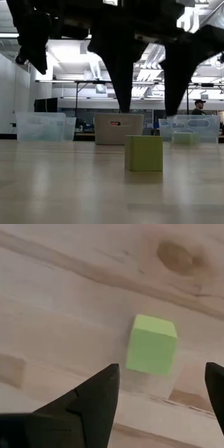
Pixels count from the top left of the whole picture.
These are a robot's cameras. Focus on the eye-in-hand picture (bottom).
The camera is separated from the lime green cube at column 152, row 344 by 12.4 centimetres.
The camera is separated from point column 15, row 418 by 3.8 centimetres.
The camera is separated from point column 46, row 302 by 16.4 centimetres.
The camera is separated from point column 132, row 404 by 18.5 centimetres.
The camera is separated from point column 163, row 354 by 12.5 centimetres.
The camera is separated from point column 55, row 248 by 14.7 centimetres.
